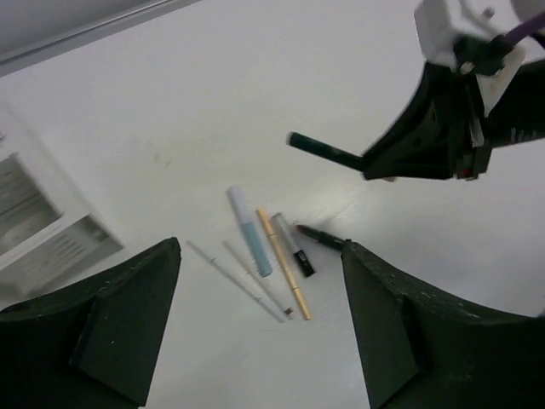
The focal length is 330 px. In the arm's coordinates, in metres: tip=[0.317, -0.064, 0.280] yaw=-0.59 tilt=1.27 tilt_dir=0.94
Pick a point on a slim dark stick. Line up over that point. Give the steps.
Slim dark stick: at (323, 238)
Where the gripper would land: (244, 309)
Offset right in the picture ~ 0.099 m
Offset up in the picture ~ 0.088 m
Picture right, in the arm's axes = (cos(yaw), sin(yaw)) = (cos(-0.59), sin(-0.59)) = (0.831, -0.556)
Picture up, in the arm's axes = (-sin(yaw), cos(yaw)) = (0.556, 0.831)
Move = offset right * picture right + offset up * picture up = 0.099 * (0.831, -0.556) + 0.088 * (0.556, 0.831) = (0.131, 0.018) m
Target = tip + move = (0.317, -0.064) + (0.131, 0.018) = (0.448, -0.046) m
Length of the move = sqrt(0.131**2 + 0.018**2) = 0.132 m
Lined up before moving (within 0.02 m)? 0.132 >= 0.02, so no
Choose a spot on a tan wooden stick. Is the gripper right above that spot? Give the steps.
Tan wooden stick: at (287, 273)
Where the gripper would land: (244, 309)
Offset right in the picture ~ 0.052 m
Offset up in the picture ~ 0.043 m
Picture right, in the arm's axes = (cos(yaw), sin(yaw)) = (cos(-0.59), sin(-0.59)) = (0.831, -0.556)
Picture up, in the arm's axes = (-sin(yaw), cos(yaw)) = (0.556, 0.831)
Move = offset right * picture right + offset up * picture up = 0.052 * (0.831, -0.556) + 0.043 * (0.556, 0.831) = (0.067, 0.007) m
Target = tip + move = (0.317, -0.064) + (0.067, 0.007) = (0.384, -0.057) m
Length of the move = sqrt(0.067**2 + 0.007**2) = 0.067 m
Lined up (within 0.02 m)? 0.067 >= 0.02, so no
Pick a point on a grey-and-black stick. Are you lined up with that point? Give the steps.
Grey-and-black stick: at (295, 249)
Where the gripper would land: (244, 309)
Offset right in the picture ~ 0.064 m
Offset up in the picture ~ 0.074 m
Picture right, in the arm's axes = (cos(yaw), sin(yaw)) = (cos(-0.59), sin(-0.59)) = (0.831, -0.556)
Picture up, in the arm's axes = (-sin(yaw), cos(yaw)) = (0.556, 0.831)
Move = offset right * picture right + offset up * picture up = 0.064 * (0.831, -0.556) + 0.074 * (0.556, 0.831) = (0.094, 0.026) m
Target = tip + move = (0.317, -0.064) + (0.094, 0.026) = (0.411, -0.038) m
Length of the move = sqrt(0.094**2 + 0.026**2) = 0.098 m
Lined up (within 0.02 m)? 0.098 >= 0.02, so no
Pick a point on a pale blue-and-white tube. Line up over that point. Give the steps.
Pale blue-and-white tube: at (249, 233)
Where the gripper would land: (244, 309)
Offset right in the picture ~ 0.004 m
Offset up in the picture ~ 0.095 m
Picture right, in the arm's axes = (cos(yaw), sin(yaw)) = (cos(-0.59), sin(-0.59)) = (0.831, -0.556)
Picture up, in the arm's axes = (-sin(yaw), cos(yaw)) = (0.556, 0.831)
Move = offset right * picture right + offset up * picture up = 0.004 * (0.831, -0.556) + 0.095 * (0.556, 0.831) = (0.056, 0.077) m
Target = tip + move = (0.317, -0.064) + (0.056, 0.077) = (0.373, 0.013) m
Length of the move = sqrt(0.056**2 + 0.077**2) = 0.095 m
Lined up before moving (within 0.02 m)? 0.095 >= 0.02, so no
